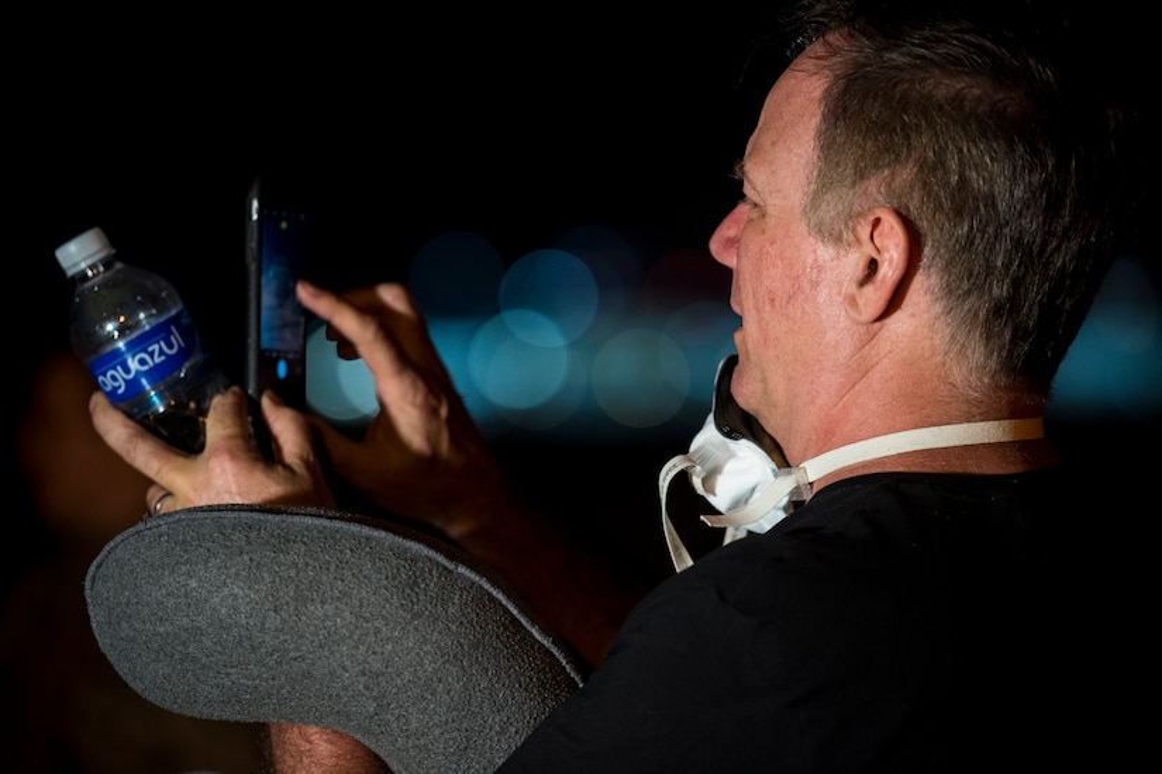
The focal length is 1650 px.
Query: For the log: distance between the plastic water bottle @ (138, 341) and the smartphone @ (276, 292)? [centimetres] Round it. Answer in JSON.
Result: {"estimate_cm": 9}
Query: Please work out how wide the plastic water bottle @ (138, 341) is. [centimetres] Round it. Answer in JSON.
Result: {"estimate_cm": 6}
